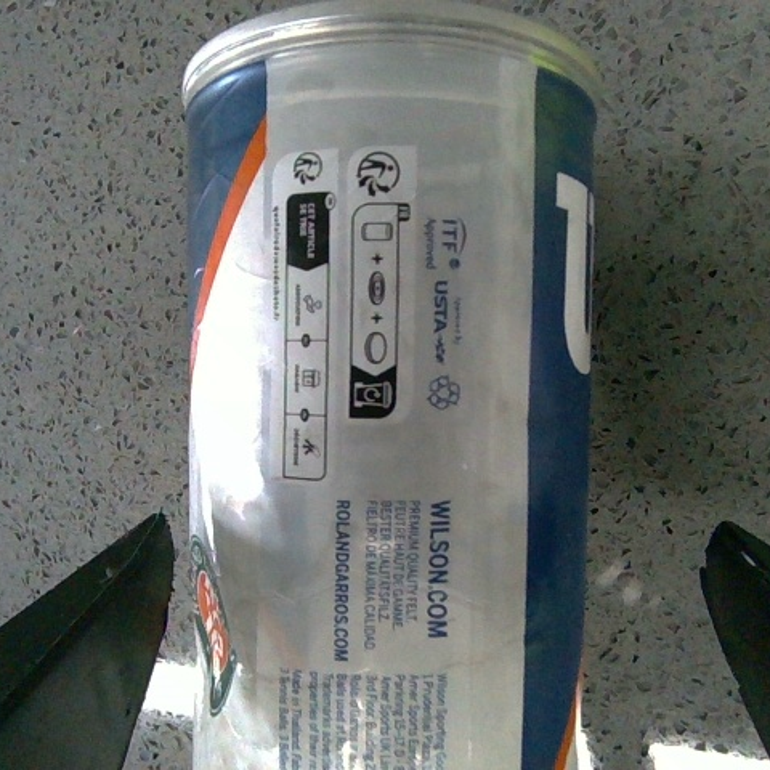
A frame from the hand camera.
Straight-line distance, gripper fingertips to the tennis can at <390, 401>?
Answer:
About 0.028 metres.
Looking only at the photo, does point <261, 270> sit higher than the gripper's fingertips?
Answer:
Yes.
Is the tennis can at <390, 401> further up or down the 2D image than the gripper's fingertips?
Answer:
Up.
